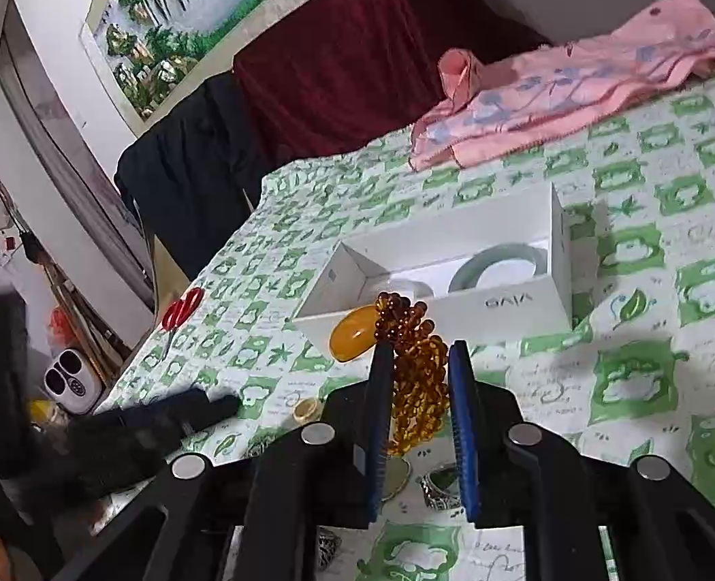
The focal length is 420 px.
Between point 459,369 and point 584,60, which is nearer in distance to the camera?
point 459,369

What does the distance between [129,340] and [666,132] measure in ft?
9.813

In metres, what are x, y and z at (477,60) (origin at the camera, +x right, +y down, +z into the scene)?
(0.183, -0.367, 0.578)

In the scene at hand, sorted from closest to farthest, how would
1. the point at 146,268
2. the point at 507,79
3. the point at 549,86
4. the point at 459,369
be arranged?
the point at 459,369 < the point at 549,86 < the point at 507,79 < the point at 146,268

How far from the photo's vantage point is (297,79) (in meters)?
0.696

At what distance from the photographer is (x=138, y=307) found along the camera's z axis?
103.71 inches

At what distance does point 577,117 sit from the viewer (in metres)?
0.360

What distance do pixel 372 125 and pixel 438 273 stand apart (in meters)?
0.457

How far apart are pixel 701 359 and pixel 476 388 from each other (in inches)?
5.62

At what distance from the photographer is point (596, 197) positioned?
0.899ft

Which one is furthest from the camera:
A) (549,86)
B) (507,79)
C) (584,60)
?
(507,79)

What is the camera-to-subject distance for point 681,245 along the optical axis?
19.3 centimetres

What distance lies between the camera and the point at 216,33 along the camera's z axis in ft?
2.905

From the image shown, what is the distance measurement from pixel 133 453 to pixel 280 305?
0.941 feet

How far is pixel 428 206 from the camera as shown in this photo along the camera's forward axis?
0.416 m

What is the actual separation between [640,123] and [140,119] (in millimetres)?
1476

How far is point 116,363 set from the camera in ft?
8.032

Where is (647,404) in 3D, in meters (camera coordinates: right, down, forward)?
(0.127, 0.056, 0.151)

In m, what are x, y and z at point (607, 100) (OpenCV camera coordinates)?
(0.253, -0.194, 0.343)

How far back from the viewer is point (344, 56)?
624 millimetres

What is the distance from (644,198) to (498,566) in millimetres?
254

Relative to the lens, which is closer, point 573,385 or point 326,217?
point 573,385

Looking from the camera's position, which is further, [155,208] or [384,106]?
[155,208]
